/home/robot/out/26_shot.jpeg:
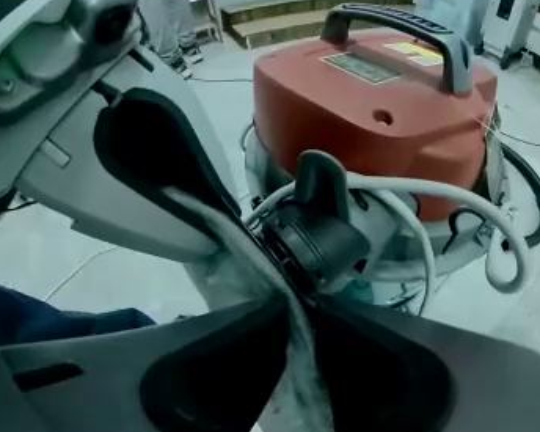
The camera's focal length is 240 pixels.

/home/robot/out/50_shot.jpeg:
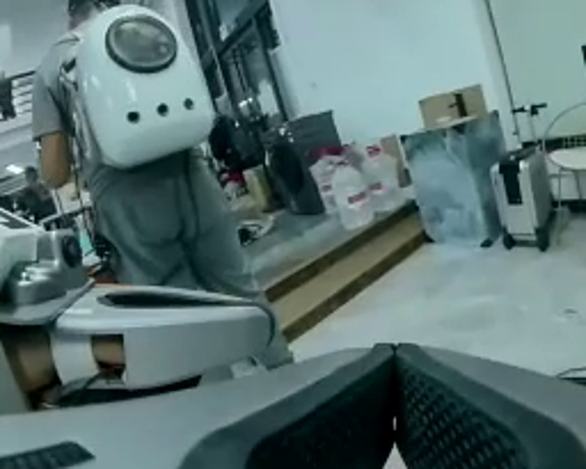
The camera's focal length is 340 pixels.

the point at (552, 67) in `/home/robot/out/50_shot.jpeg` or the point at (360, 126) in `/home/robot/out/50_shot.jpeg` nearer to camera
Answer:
The point at (552, 67) in `/home/robot/out/50_shot.jpeg`
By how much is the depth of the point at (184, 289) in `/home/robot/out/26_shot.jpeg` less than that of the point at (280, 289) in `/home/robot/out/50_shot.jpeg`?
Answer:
168.3 cm
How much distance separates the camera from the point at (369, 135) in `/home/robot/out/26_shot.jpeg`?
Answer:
Around 11.3 cm
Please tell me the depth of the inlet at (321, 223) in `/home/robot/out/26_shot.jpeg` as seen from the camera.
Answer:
Around 13.4 cm
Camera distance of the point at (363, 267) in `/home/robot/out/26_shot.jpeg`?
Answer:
Around 16.8 cm
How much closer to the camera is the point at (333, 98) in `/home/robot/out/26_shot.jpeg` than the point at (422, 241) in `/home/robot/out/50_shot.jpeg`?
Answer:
227.0 cm
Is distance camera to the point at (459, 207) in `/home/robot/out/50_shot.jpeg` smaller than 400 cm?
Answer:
Yes
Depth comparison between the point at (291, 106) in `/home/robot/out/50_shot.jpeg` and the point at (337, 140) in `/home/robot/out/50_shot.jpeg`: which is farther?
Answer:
The point at (291, 106) in `/home/robot/out/50_shot.jpeg`
